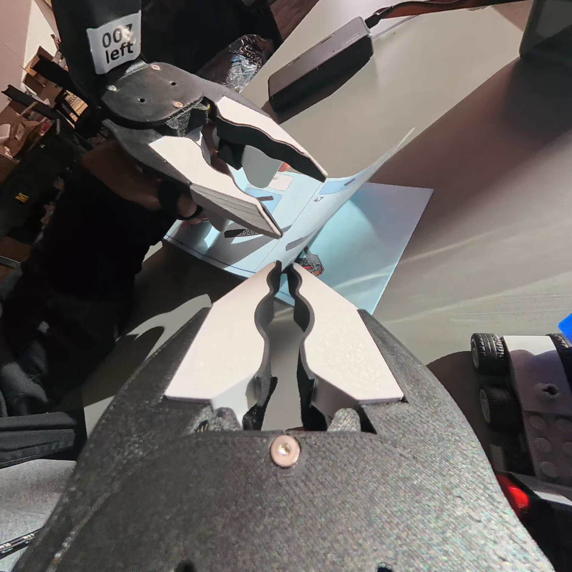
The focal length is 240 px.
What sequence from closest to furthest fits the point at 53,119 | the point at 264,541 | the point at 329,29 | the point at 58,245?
1. the point at 264,541
2. the point at 58,245
3. the point at 329,29
4. the point at 53,119

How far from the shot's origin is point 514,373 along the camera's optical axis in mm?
106

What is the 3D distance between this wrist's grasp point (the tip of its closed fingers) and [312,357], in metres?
0.086

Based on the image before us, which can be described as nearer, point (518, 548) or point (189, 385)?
point (518, 548)

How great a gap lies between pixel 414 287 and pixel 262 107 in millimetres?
344

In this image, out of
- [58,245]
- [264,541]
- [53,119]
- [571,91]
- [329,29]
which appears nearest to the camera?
[264,541]

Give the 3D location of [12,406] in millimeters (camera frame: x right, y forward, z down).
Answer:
(-289, 254, 128)

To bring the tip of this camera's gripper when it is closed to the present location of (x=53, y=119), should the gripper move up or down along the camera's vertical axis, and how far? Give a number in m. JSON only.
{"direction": "up", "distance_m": 1.688}

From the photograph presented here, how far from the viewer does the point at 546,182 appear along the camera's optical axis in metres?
0.148

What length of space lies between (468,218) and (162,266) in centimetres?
31.9

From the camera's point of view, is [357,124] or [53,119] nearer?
[357,124]

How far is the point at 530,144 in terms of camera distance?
0.161 m

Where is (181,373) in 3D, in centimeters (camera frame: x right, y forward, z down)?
(-3.1, 7.0, 2.6)

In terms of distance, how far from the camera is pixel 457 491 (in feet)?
0.151

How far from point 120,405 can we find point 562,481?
15.5 centimetres

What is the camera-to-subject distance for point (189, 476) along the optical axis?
0.046m

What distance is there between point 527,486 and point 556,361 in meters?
0.053

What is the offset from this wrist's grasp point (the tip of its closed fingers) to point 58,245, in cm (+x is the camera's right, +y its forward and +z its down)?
(-22.3, 8.4, -2.6)

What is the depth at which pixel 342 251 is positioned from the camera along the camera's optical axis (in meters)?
0.196

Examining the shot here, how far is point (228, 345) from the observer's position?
79 mm

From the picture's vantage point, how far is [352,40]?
265 mm

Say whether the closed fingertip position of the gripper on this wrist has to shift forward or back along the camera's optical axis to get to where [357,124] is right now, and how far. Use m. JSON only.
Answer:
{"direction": "forward", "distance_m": 0.093}

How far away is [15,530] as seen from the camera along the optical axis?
187mm

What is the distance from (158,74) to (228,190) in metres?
0.111

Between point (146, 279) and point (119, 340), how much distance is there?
81 millimetres

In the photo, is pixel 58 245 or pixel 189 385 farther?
pixel 58 245

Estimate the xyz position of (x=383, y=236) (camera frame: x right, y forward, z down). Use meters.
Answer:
(0.075, 0.185, -0.038)
